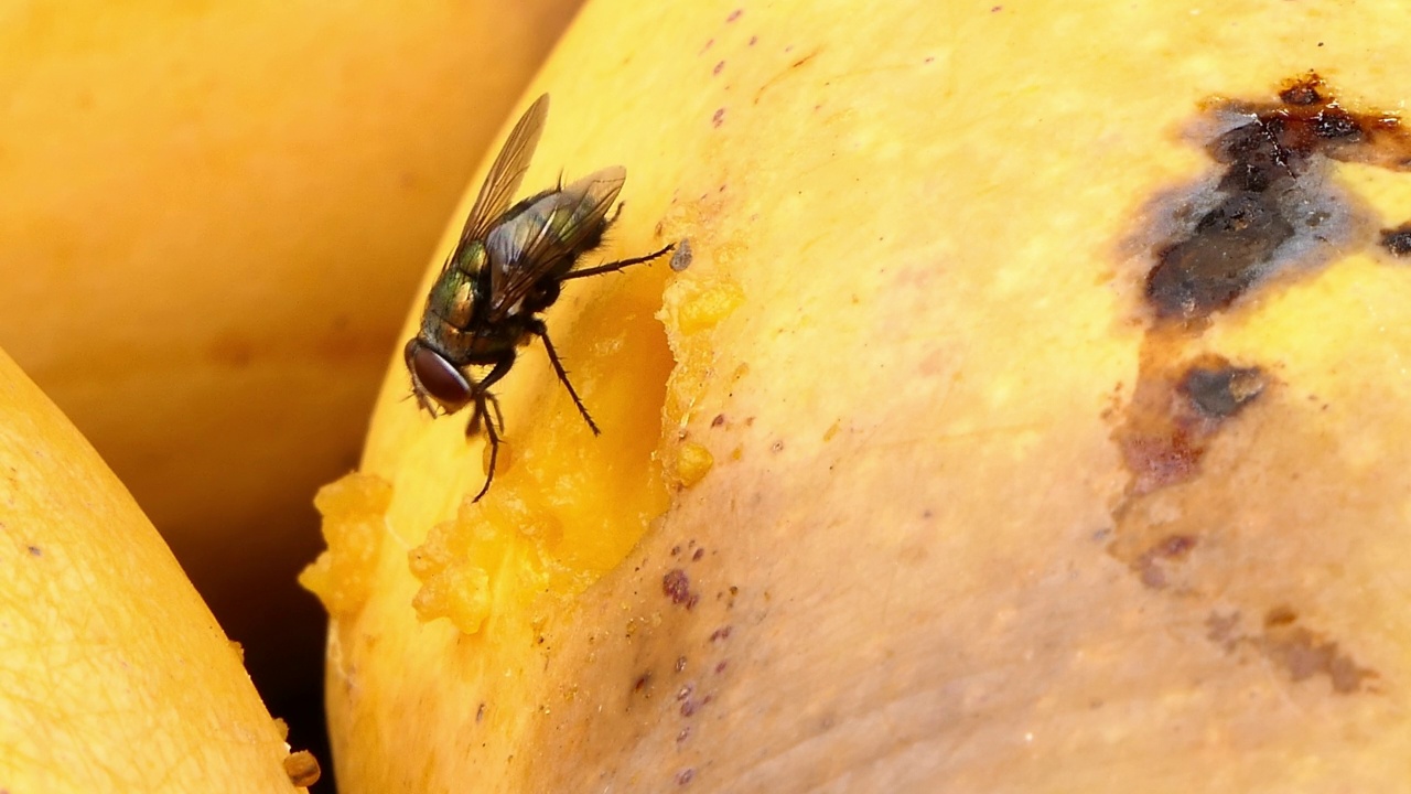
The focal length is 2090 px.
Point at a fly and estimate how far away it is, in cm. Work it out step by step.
Pixel: (508, 281)
Opposite edges: (474, 499), (548, 95)
Span in pixels = √((548 − 474)² + (499 − 95)²) = 411 px
Physical span ≈ 1.1 cm
Distance = focal length × physical span ÷ span in pixels = 2090 × 1.1 ÷ 411 = 5.6 cm
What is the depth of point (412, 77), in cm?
6.9
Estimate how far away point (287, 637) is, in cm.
7.6
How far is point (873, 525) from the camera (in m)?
0.046
